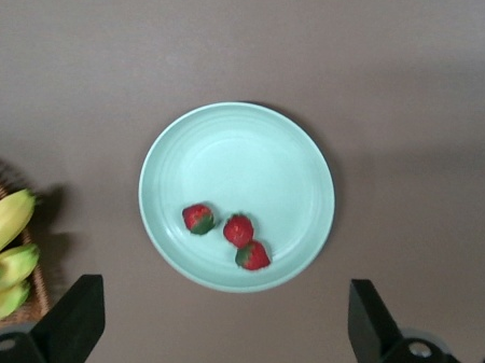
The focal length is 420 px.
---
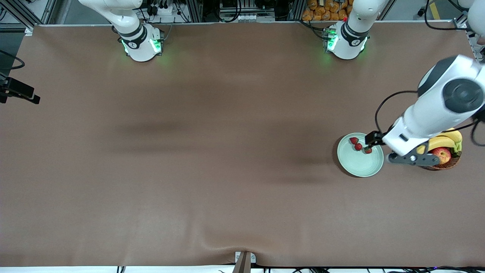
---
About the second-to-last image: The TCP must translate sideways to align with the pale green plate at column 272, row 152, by 2.9 centimetres to the right.
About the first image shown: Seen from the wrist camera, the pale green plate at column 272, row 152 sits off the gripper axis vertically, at 3.1 centimetres up.
